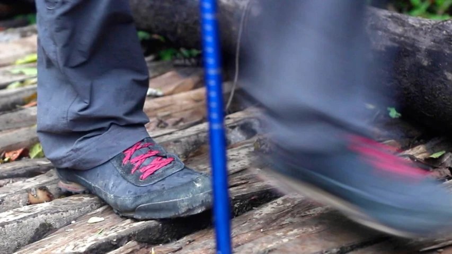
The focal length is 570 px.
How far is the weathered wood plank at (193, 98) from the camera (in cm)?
254.1
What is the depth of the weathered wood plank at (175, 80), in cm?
286.5
